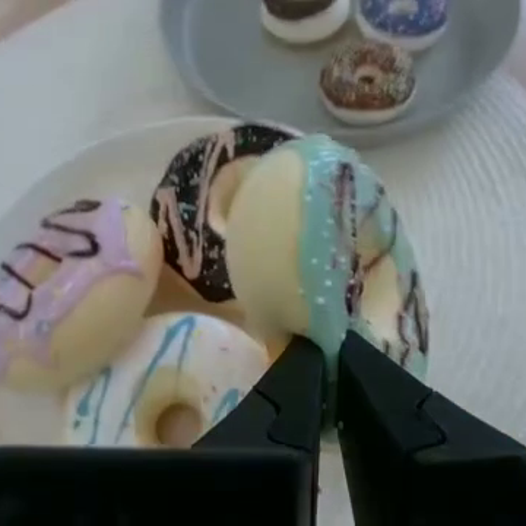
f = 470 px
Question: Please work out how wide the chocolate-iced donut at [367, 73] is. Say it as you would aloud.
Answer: five centimetres

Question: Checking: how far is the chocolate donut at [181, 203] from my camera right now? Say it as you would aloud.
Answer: nineteen centimetres

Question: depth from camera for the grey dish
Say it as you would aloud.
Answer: twenty-six centimetres

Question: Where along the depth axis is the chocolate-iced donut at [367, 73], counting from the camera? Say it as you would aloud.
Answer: twenty-four centimetres

